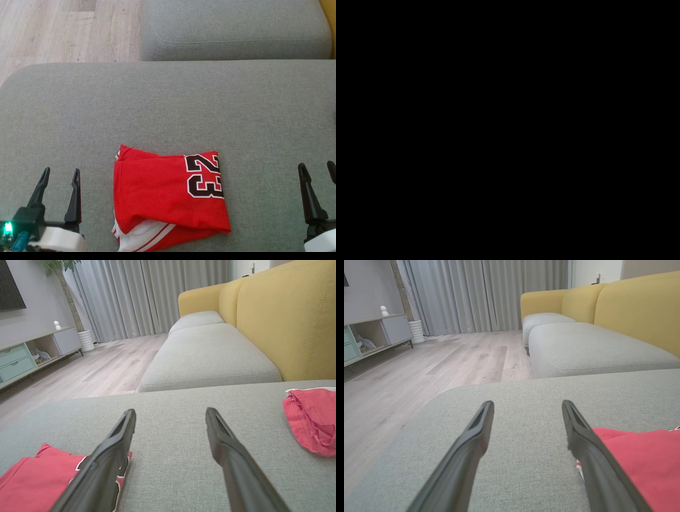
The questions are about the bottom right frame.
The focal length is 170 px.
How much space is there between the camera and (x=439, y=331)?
144.34 inches

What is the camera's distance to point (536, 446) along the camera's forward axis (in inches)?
9.75

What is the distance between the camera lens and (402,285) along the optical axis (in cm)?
276.4

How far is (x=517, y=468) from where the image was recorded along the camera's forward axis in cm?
22.1

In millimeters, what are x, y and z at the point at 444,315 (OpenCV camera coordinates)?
(-1335, -1399, 3545)

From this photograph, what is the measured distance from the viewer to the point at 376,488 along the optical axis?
0.235 meters

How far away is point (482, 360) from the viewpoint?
1.901m

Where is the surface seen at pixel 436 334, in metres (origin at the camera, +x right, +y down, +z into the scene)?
(-1.553, -1.061, 3.706)

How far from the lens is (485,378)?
144.6cm

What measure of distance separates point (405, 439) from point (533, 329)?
52.80 inches

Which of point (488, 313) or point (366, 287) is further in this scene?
point (488, 313)

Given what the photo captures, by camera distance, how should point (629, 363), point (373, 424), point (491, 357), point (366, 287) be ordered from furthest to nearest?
point (366, 287), point (491, 357), point (373, 424), point (629, 363)

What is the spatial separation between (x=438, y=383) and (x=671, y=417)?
1.488 meters

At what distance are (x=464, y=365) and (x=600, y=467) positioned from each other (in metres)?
1.809

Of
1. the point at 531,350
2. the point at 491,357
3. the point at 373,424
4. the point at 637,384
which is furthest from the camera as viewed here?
the point at 491,357

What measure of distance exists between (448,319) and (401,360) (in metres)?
1.739

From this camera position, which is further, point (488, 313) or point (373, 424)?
point (488, 313)

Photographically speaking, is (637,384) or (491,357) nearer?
(637,384)

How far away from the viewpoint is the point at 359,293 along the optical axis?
2223 mm

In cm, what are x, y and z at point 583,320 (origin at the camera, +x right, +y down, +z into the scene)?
(74.6, -69.1, 174.1)

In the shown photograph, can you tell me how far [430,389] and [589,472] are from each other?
1.436 metres

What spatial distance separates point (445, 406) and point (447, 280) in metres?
3.652

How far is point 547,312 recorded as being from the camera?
2718mm
